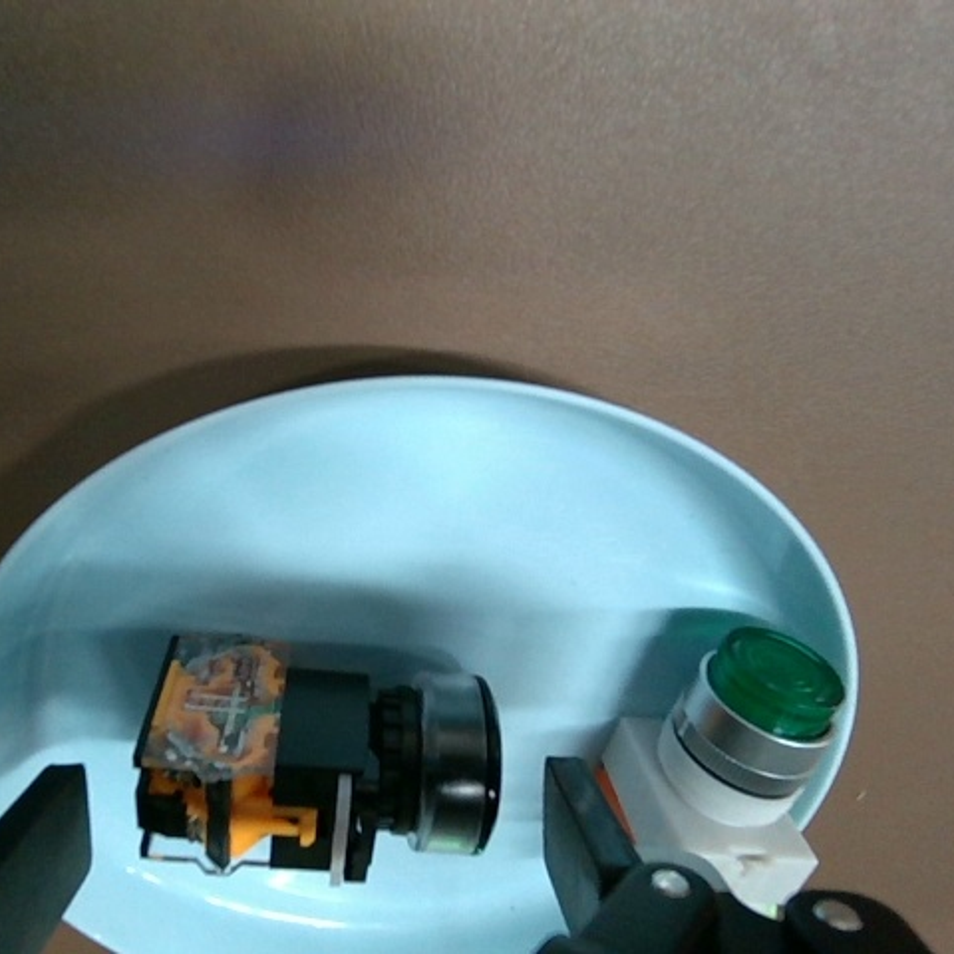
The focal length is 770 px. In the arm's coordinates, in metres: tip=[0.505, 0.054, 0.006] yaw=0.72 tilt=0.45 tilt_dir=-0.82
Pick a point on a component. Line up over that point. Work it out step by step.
Component: pixel (259, 746)
Spot straight below the gripper: (321, 776)
Error right in the picture: about -0.009 m
Error up in the picture: about 0.024 m
Picture right, in the arm's axes = (cos(yaw), sin(yaw)) = (cos(0.72), sin(0.72)) = (0.752, 0.659)
Picture up, in the arm's axes = (-sin(yaw), cos(yaw)) = (-0.659, 0.752)
Move = error right * picture right + error up * picture up = -0.009 * (0.752, 0.659) + 0.024 * (-0.659, 0.752) = (-0.023, 0.012) m
Goal = tip + move = (0.505, 0.054) + (-0.023, 0.012) = (0.482, 0.066) m
Length of the move = sqrt((-0.023)^2 + 0.012^2) = 0.026 m
Lined up before the move (within 0.02 m)? 0.026 >= 0.02, so no
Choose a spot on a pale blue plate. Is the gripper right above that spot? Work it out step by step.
Pale blue plate: pixel (543, 541)
Spot straight below the gripper: (321, 776)
Error right in the picture: about 0.046 m
Error up in the picture: about 0.048 m
Picture right, in the arm's axes = (cos(yaw), sin(yaw)) = (cos(0.72), sin(0.72)) = (0.752, 0.659)
Picture up, in the arm's axes = (-sin(yaw), cos(yaw)) = (-0.659, 0.752)
Move = error right * picture right + error up * picture up = 0.046 * (0.752, 0.659) + 0.048 * (-0.659, 0.752) = (0.003, 0.066) m
Goal = tip + move = (0.505, 0.054) + (0.003, 0.066) = (0.508, 0.120) m
Length of the move = sqrt(0.003^2 + 0.066^2) = 0.066 m
Lined up (within 0.02 m)? 0.066 >= 0.02, so no
